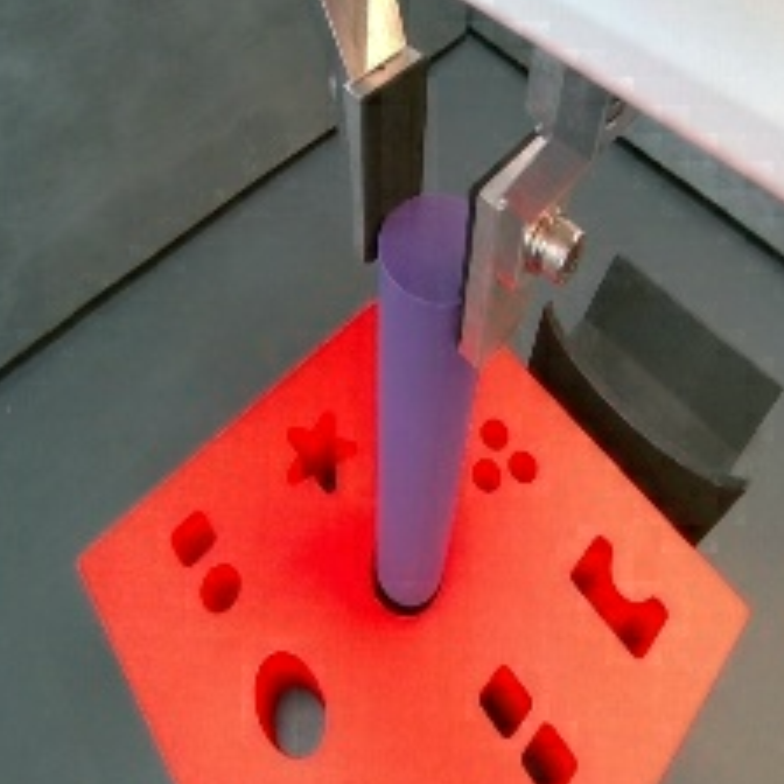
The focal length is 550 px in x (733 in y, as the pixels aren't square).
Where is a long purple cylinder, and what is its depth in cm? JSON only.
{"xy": [425, 390], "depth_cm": 15.5}
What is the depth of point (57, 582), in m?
0.305
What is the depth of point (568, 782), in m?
0.229
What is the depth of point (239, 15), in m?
0.426
